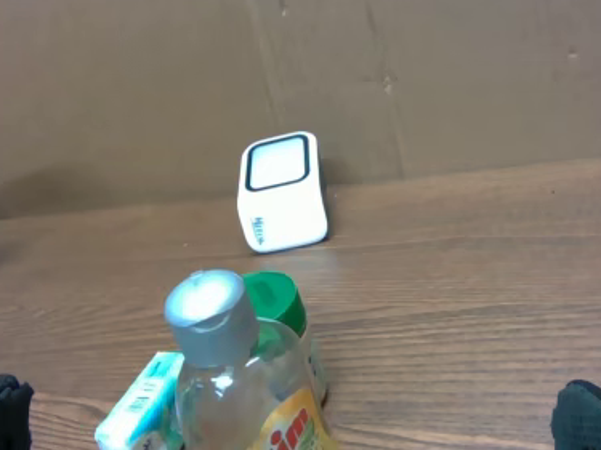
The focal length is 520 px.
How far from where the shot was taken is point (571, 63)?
51.3 cm

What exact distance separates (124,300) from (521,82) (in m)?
0.477

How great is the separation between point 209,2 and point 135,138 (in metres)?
0.246

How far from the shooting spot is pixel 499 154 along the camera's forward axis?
0.587 metres

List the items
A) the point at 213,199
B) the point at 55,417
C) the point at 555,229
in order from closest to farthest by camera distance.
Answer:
the point at 55,417 < the point at 555,229 < the point at 213,199

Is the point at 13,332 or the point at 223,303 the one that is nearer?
the point at 223,303

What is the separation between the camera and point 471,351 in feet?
1.155

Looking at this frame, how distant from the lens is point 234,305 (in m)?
0.185

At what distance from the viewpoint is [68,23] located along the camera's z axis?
2.316ft

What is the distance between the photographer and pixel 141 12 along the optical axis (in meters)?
0.656

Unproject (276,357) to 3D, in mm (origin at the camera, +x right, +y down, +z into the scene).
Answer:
(-9, 50, 197)

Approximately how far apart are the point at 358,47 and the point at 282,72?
10.0cm

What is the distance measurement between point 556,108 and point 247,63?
0.358m

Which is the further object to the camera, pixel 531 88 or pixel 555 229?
pixel 531 88

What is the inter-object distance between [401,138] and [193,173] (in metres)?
0.313

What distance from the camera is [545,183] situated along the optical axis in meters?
0.532

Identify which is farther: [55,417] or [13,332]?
[13,332]

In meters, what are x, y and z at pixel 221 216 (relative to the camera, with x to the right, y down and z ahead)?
(-0.103, -0.011, 0.685)

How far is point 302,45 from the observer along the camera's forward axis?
0.604 m

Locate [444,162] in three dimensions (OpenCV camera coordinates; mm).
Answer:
(172, -74, 614)

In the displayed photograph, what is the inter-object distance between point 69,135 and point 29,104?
8.0 centimetres

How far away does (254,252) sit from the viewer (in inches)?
22.46

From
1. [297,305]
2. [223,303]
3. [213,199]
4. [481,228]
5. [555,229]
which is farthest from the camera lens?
[213,199]
